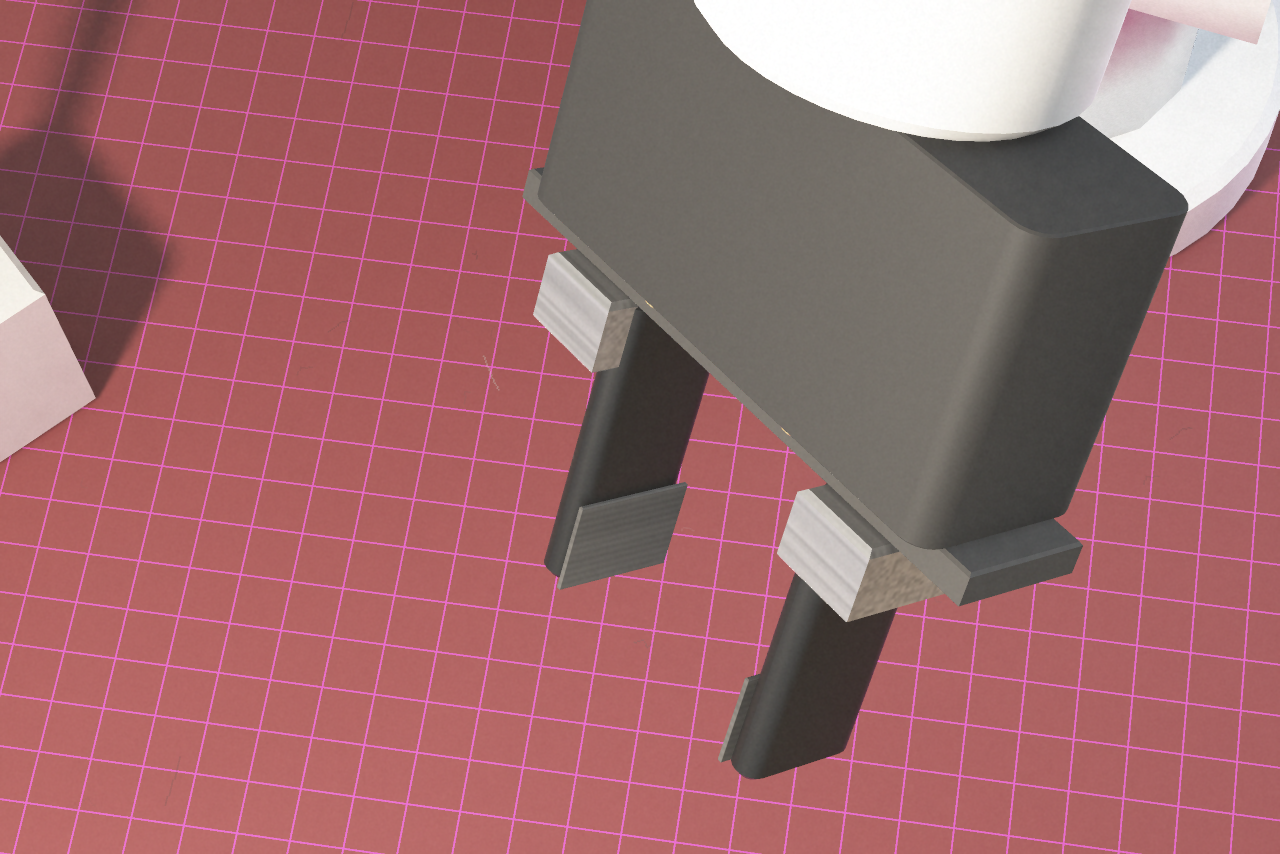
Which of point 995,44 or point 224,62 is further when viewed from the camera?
point 224,62

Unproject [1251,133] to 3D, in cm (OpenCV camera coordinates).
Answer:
(17.9, -8.6, 83.1)

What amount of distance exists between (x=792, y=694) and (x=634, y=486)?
5.3 centimetres

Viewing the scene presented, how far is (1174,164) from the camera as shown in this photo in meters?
0.827

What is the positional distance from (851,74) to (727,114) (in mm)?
37

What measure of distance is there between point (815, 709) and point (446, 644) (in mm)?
385

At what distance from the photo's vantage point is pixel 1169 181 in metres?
0.825

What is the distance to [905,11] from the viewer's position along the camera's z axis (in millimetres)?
363

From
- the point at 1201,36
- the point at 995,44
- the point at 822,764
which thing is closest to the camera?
the point at 995,44

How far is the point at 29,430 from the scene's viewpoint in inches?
32.76

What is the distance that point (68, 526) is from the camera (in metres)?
0.828

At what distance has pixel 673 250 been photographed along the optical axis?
418 mm

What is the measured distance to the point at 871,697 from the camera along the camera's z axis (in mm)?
800

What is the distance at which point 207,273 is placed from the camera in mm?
861

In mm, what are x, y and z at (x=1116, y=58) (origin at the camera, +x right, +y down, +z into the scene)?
(133, -102, 788)

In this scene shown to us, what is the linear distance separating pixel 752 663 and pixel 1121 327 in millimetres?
430

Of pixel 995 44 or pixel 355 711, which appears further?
pixel 355 711

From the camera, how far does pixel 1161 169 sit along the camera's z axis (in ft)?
2.712

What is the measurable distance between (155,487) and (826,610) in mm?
447

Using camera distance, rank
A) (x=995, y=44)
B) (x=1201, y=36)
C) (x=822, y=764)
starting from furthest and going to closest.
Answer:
1. (x=1201, y=36)
2. (x=822, y=764)
3. (x=995, y=44)

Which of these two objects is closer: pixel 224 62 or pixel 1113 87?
pixel 1113 87

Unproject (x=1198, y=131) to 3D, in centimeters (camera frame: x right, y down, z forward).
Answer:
(16.4, -8.7, 83.1)

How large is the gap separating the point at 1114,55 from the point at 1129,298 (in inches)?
16.50
